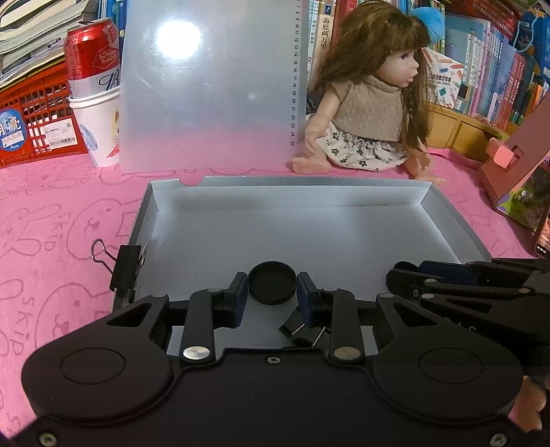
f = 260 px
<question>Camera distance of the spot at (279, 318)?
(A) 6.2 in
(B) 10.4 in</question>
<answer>A</answer>
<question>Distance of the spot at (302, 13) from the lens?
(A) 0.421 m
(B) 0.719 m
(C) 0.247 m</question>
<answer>C</answer>
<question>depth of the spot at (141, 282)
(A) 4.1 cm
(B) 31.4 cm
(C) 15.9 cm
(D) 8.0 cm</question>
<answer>C</answer>
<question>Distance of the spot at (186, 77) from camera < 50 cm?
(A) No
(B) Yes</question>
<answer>B</answer>
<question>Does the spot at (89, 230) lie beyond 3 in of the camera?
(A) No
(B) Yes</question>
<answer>B</answer>
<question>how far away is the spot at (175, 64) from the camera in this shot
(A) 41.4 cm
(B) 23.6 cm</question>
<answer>B</answer>
